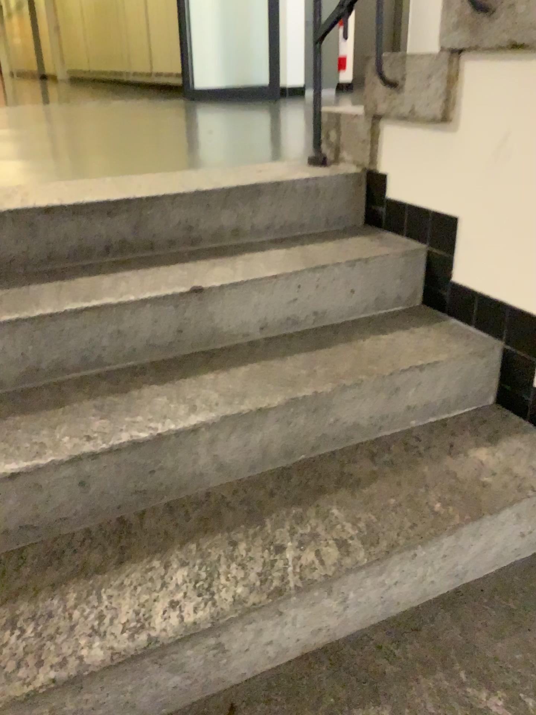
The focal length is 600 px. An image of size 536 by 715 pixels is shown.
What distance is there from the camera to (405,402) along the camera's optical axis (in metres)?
1.35

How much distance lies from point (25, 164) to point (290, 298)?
1158 mm

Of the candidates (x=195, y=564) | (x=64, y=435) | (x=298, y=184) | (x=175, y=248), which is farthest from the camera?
(x=298, y=184)

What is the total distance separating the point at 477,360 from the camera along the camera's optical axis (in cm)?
142

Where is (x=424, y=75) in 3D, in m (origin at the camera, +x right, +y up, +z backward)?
(0.38, 0.66, -1.44)

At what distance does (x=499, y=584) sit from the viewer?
1168 mm

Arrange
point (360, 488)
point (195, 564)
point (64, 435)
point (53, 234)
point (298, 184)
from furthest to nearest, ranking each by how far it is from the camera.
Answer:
point (298, 184) → point (53, 234) → point (360, 488) → point (64, 435) → point (195, 564)

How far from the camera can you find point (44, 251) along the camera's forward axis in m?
1.45

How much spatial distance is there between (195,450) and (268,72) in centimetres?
418

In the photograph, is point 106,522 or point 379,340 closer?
point 106,522

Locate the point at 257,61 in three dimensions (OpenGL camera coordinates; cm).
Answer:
(-8, 220, -457)

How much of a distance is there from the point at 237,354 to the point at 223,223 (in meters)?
0.43

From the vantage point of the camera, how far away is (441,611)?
1110 millimetres

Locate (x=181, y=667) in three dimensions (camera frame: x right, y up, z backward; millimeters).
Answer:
(-134, -497, -935)

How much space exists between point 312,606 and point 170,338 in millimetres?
651

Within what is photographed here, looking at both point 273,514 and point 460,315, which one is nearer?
point 273,514

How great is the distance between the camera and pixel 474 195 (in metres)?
1.40

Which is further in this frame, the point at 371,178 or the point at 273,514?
the point at 371,178

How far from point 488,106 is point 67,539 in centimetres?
124

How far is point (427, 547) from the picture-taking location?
110cm

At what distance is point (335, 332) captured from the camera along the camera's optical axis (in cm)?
150

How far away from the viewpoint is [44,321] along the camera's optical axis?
1231mm

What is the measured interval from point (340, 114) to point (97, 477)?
4.08ft
